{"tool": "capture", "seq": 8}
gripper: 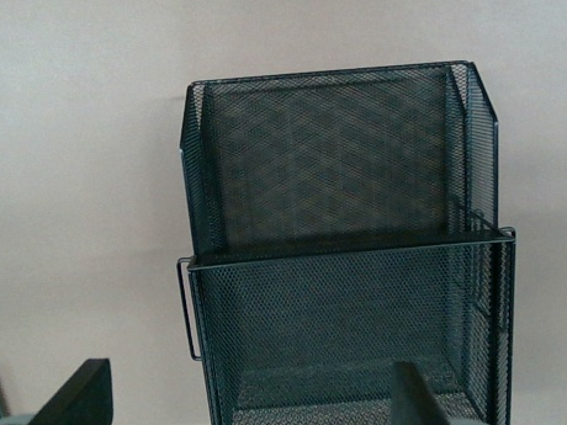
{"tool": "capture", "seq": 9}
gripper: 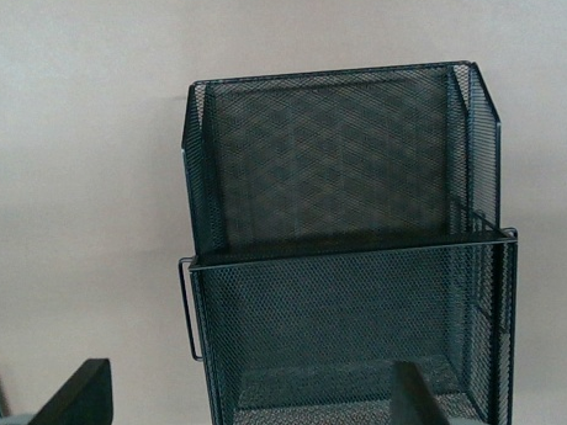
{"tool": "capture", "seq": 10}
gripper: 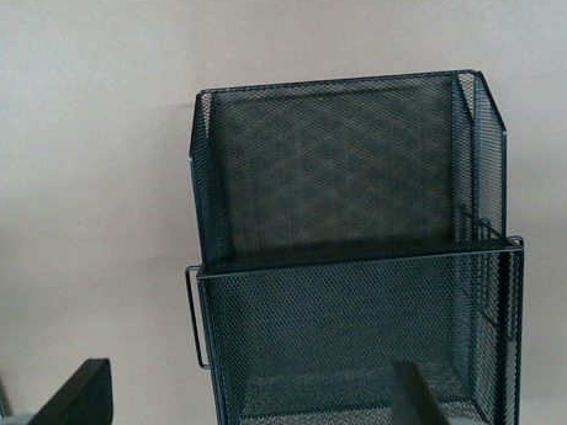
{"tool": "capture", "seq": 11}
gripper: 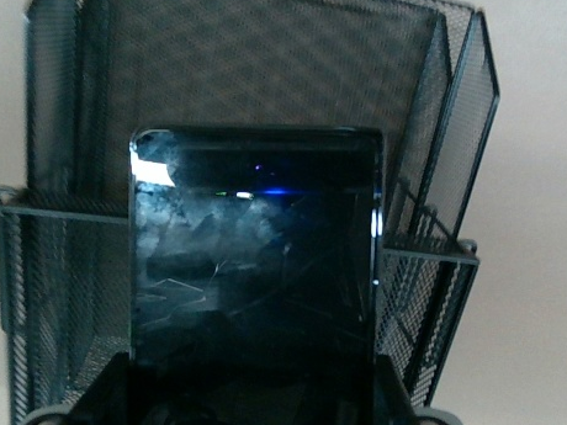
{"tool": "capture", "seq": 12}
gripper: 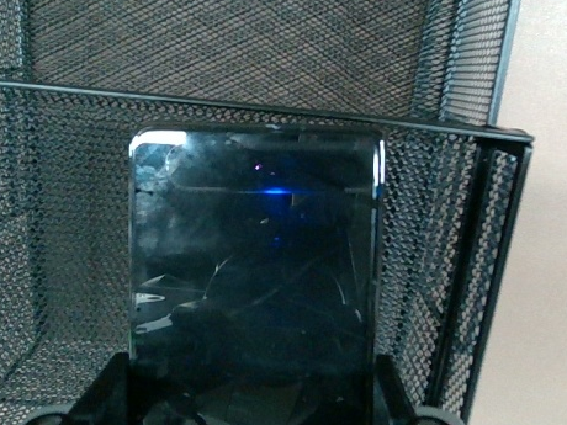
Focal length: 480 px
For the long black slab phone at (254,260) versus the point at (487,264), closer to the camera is the long black slab phone at (254,260).
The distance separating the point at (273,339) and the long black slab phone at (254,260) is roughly one inch.
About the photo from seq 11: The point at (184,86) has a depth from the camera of fourteen inches.
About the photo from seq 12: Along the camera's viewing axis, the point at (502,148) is six inches out.
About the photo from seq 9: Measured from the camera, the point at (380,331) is twenty-one inches away.
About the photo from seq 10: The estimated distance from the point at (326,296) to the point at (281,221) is four inches.
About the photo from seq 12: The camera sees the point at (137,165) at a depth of five inches.
